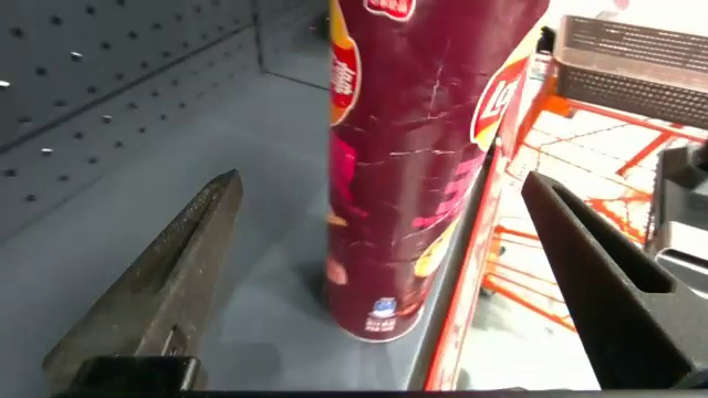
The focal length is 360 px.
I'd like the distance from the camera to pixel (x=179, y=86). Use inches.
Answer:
About 13.3 in.
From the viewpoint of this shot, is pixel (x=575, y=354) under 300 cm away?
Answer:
Yes.
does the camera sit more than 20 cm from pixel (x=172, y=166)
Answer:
Yes.
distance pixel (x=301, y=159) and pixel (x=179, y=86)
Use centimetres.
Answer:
About 13.5 cm.
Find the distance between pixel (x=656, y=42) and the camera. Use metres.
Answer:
About 0.871 m.
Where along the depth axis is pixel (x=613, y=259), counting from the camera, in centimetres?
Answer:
About 9.0 cm.
